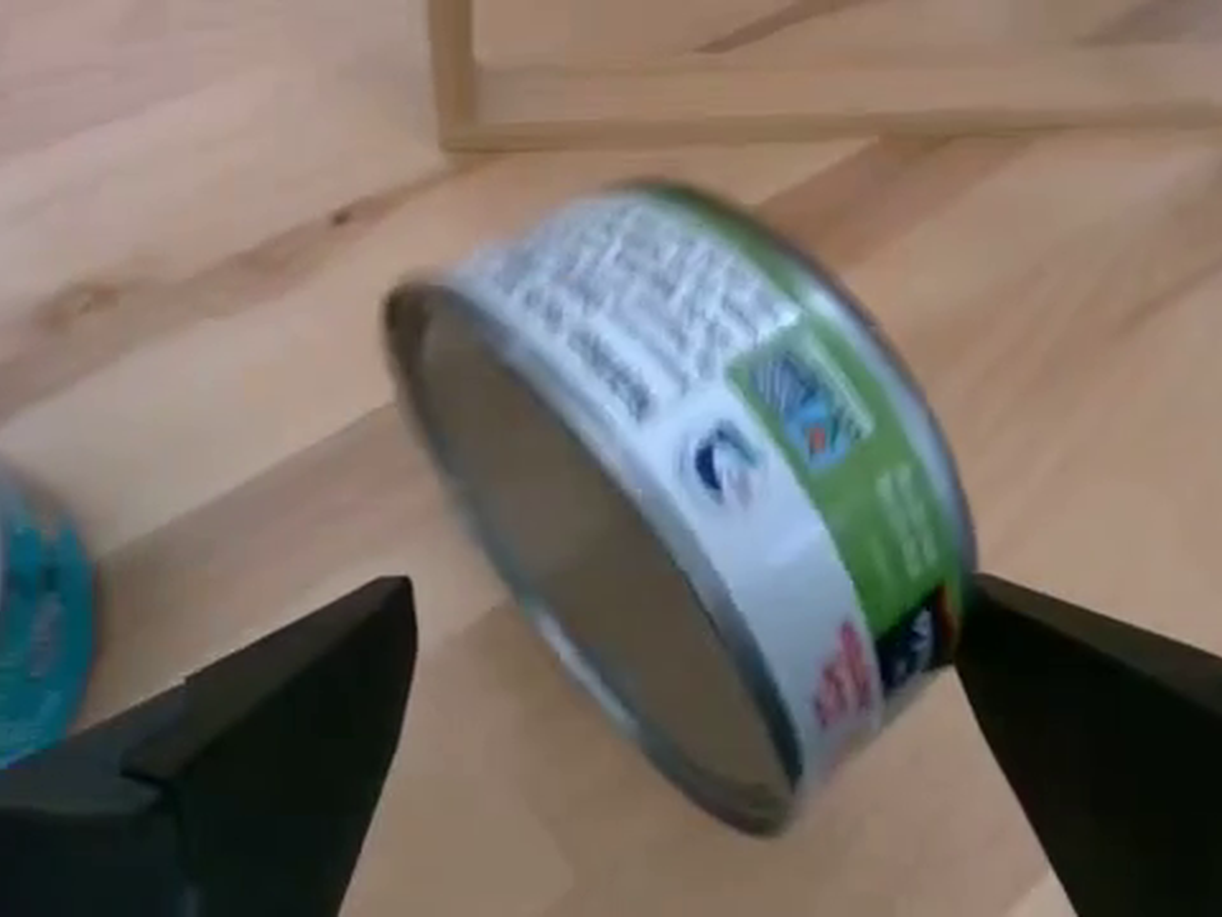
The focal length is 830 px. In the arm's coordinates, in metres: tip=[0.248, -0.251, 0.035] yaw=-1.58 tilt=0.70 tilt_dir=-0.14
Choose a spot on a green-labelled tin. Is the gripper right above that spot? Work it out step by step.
Green-labelled tin: pixel (693, 485)
Going straight down, the gripper lands at: (683, 611)
Offset right in the picture ≈ -0.005 m
Offset up in the picture ≈ 0.006 m
Picture right, in the arm's axes = (cos(yaw), sin(yaw)) = (cos(-1.58), sin(-1.58)) = (-0.009, -1.000)
Picture up, in the arm's axes = (-sin(yaw), cos(yaw)) = (1.000, -0.009)
Move = offset right * picture right + offset up * picture up = -0.005 * (-0.009, -1.000) + 0.006 * (1.000, -0.009) = (0.006, 0.005) m
Target = tip + move = (0.248, -0.251) + (0.006, 0.005) = (0.254, -0.246) m
Length of the move = sqrt(0.006^2 + 0.005^2) = 0.008 m
Lined up (within 0.02 m)? 0.008 < 0.02, so yes
